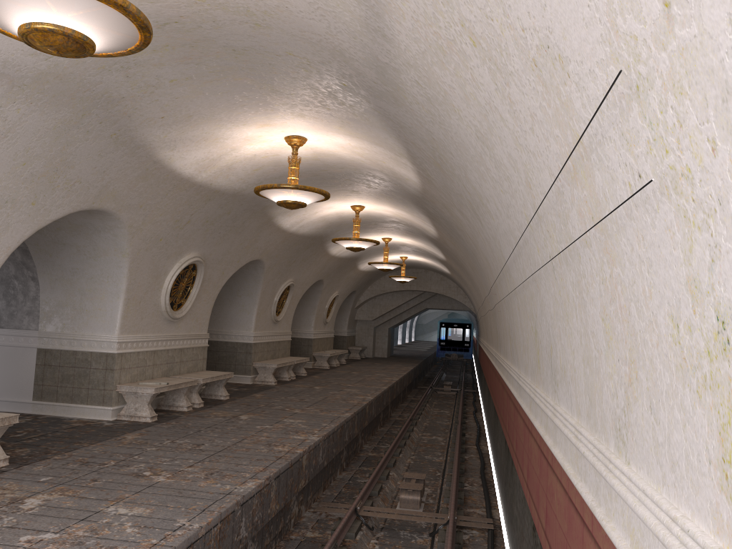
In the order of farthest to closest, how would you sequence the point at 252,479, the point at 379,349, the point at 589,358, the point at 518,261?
the point at 379,349, the point at 252,479, the point at 518,261, the point at 589,358

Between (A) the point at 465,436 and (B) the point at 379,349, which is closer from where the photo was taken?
(A) the point at 465,436

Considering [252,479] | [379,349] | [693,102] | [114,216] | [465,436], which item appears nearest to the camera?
[693,102]

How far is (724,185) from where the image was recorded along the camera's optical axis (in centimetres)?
106

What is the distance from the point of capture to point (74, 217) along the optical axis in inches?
333

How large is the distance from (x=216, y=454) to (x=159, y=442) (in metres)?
0.98

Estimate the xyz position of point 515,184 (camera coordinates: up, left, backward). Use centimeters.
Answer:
(49, -81, -344)

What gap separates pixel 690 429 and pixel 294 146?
749 cm

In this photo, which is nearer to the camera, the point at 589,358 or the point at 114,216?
the point at 589,358

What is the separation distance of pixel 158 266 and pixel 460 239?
4.82m

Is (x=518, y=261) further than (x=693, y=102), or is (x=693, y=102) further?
(x=518, y=261)

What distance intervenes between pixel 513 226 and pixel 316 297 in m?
16.9

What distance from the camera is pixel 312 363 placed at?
2122cm

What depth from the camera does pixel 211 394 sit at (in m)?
12.1

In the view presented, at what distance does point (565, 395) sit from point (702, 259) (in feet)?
6.89

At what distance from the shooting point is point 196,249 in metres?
10.9

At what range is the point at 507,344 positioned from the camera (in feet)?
25.0

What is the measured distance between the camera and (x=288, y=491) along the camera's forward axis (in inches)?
284

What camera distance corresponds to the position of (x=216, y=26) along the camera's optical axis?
5.27m

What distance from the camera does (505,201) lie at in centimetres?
412

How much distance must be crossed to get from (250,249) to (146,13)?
26.5 ft

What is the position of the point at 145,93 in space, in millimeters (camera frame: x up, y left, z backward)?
(1836, 2234, -6422)

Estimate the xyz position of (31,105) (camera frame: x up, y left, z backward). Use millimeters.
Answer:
(1539, 3042, -5771)
